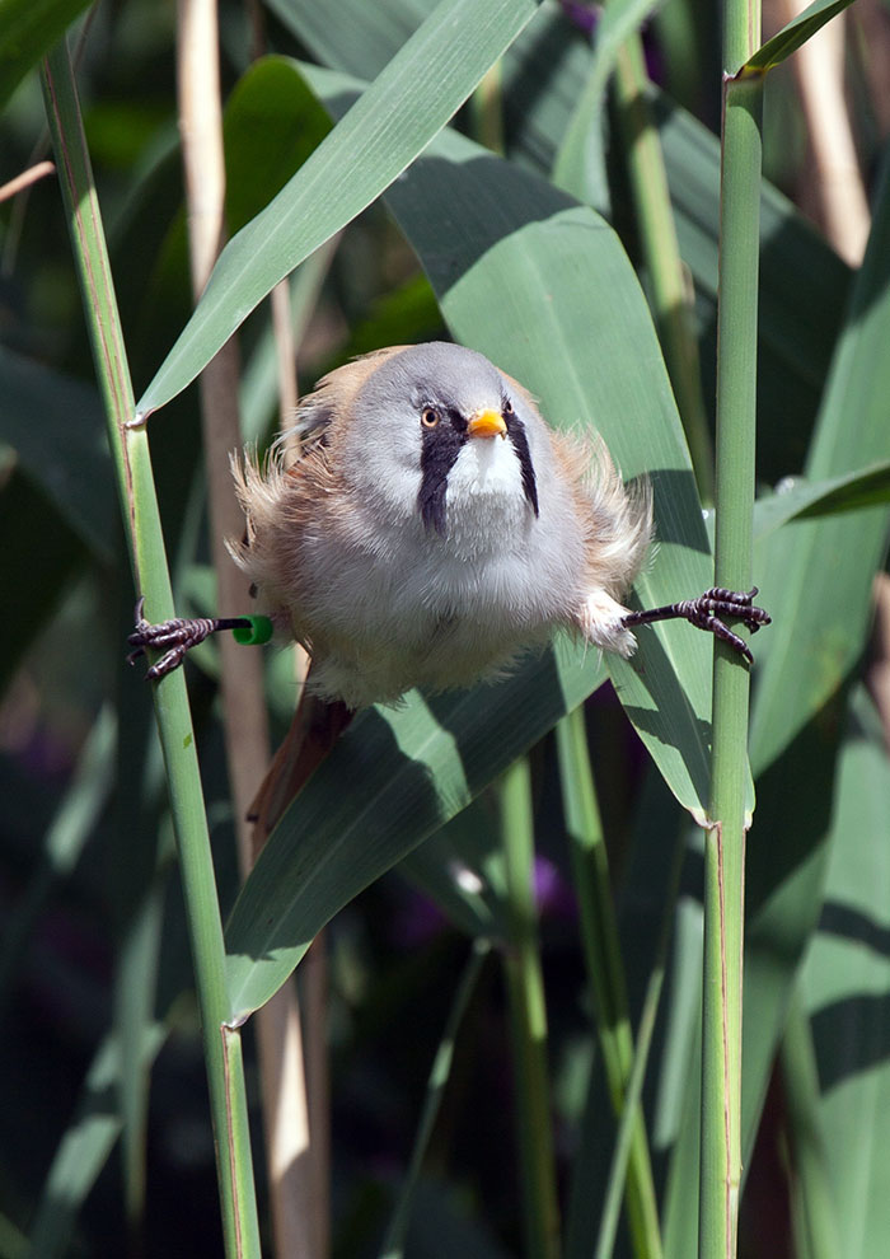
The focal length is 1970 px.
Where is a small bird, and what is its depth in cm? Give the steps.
Pixel: (435, 536)
Edge pixels: (140, 612), (755, 591)
Span in pixels = sqrt((755 - 140)^2 + (612 - 591)^2) = 615 px
Physical span: about 9.0 cm
Depth = focal length * physical span / span in pixels = 1970 * 9.0 / 615 = 28.8 cm
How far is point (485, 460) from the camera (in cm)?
28.4
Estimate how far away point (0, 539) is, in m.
0.399
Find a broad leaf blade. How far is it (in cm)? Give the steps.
Pixel: (384, 806)
Edge pixels: (226, 951), (567, 644)
Span in pixels = sqrt((567 - 226)^2 + (951 - 644)^2) = 459 px
Physical span: about 6.4 cm
Depth = focal length * physical span / span in pixels = 1970 * 6.4 / 459 = 27.5 cm
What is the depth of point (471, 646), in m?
0.284
